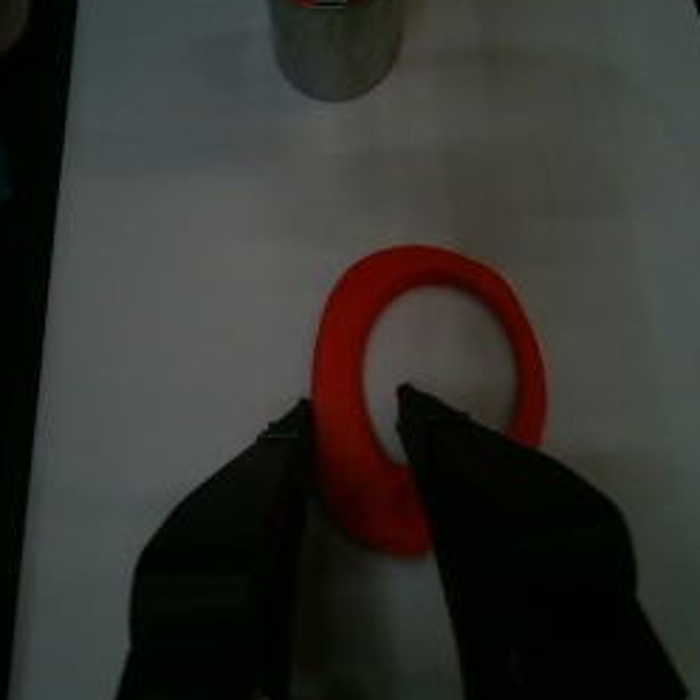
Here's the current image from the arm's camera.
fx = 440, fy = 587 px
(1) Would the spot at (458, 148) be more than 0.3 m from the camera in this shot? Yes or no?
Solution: No.
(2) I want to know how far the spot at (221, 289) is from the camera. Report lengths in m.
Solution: 0.151 m.
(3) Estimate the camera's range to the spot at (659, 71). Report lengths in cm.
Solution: 17.2 cm.
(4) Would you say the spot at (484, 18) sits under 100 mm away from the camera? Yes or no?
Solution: No.
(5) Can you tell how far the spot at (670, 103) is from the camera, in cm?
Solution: 16.9 cm.
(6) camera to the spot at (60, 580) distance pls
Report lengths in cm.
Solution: 13.0 cm.
